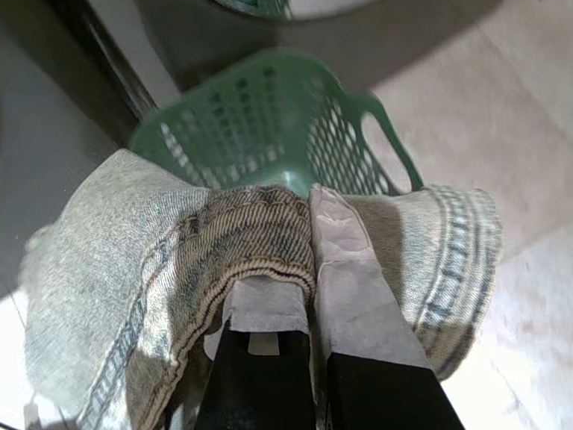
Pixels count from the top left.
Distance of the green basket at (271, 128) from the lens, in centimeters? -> 75.0 cm
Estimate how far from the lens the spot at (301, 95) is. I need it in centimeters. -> 67.2 cm
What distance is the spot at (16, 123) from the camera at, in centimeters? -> 52.7 cm
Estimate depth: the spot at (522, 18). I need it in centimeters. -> 95.7 cm
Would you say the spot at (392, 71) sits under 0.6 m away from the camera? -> no
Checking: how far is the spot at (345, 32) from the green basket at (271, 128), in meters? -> 0.173 m
